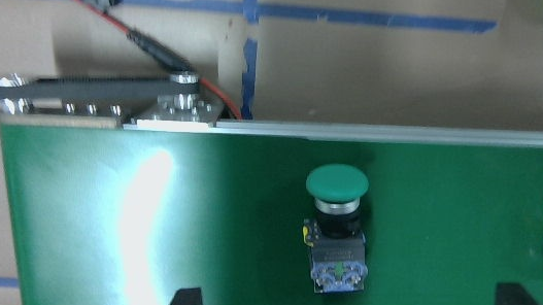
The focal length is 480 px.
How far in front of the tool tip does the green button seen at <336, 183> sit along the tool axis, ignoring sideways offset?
about 14.4cm
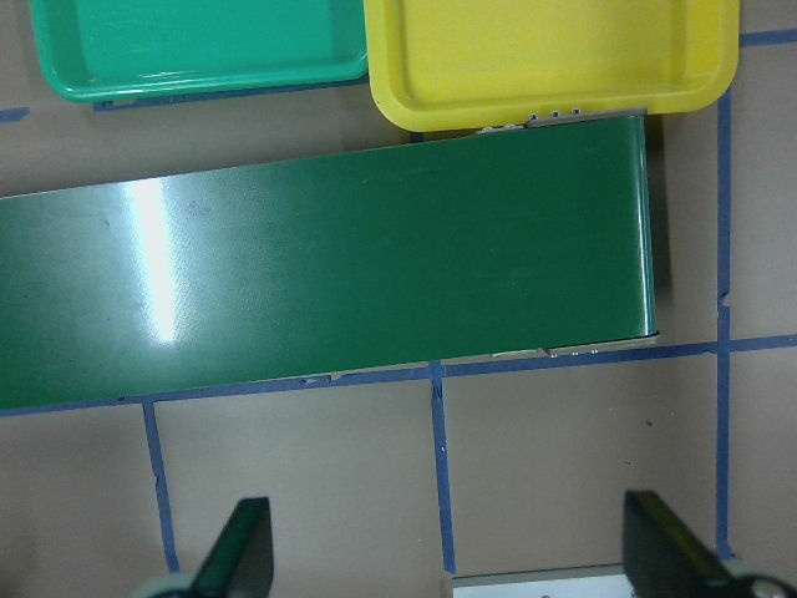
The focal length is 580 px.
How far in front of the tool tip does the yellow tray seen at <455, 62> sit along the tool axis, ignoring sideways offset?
about 30.8cm
